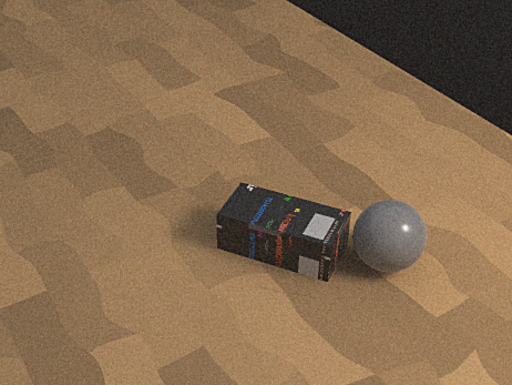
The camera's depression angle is 37 degrees.
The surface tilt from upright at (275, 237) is 0 degrees.
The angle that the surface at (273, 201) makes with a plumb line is 90 degrees.
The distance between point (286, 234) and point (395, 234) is 6.1cm.
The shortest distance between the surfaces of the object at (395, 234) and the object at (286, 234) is 0.4cm.
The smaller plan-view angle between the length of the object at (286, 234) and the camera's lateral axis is 23 degrees.
